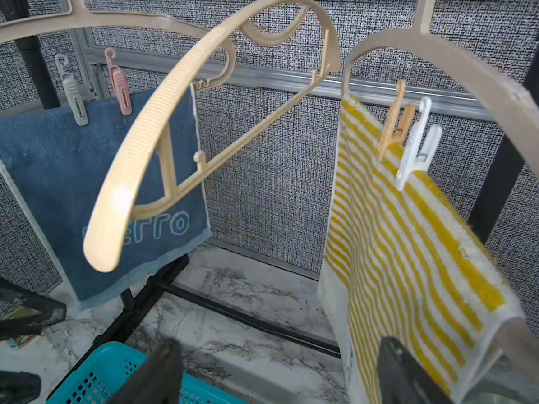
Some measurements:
The white clothespin at pixel <417, 157> is on the left or the right of the end effector? Tell me briefly.
Answer:
Easy: right.
left or right for the yellow-and-white striped towel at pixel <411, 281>
Answer in a sentence.
Answer:
I'd say right.
Where is the pale pink clothespin at pixel <117, 74> left-right relative to the gripper fingers, and how far? Tell me briefly.
Answer:
From here, 20.8 cm left.
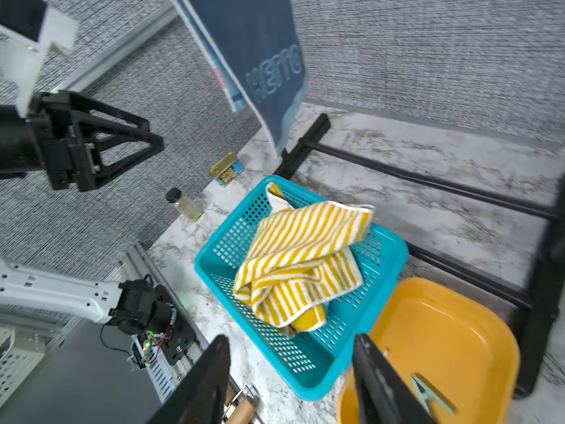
The orange tray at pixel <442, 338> is on the left or the right of the end effector? Tell me briefly.
Answer:
Easy: right.
left or right for the yellow-and-white striped towel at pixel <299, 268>
Answer in a sentence.
Answer:
I'd say right.
Where is the teal basket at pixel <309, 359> left-right relative to the gripper fingers, and how far? Tell me briefly.
Answer:
From here, 2.7 cm right.
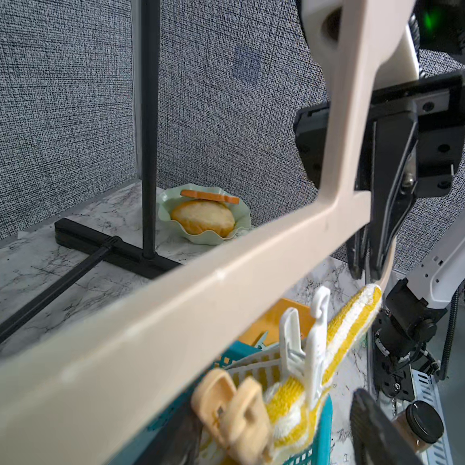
The white clothespin at pixel <306, 375> is on the left or the right of the end effector? Tell me briefly.
Answer:
Easy: right.
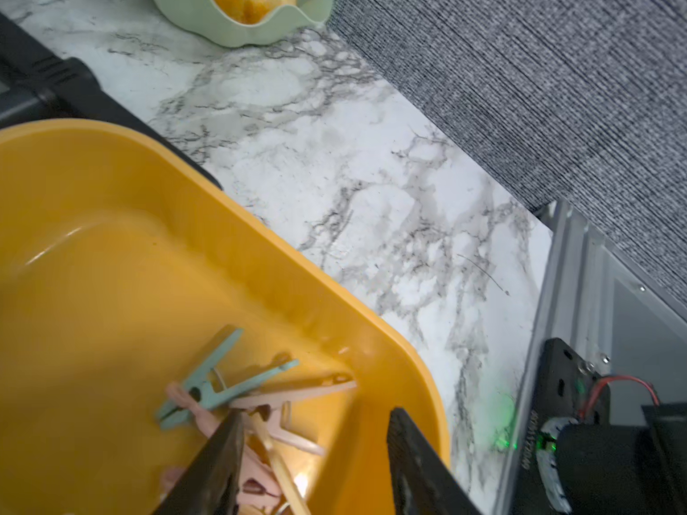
The pinkish clothespin at pixel <280, 398> is on the left or the right of the end effector? Tell me briefly.
Answer:
Easy: left.
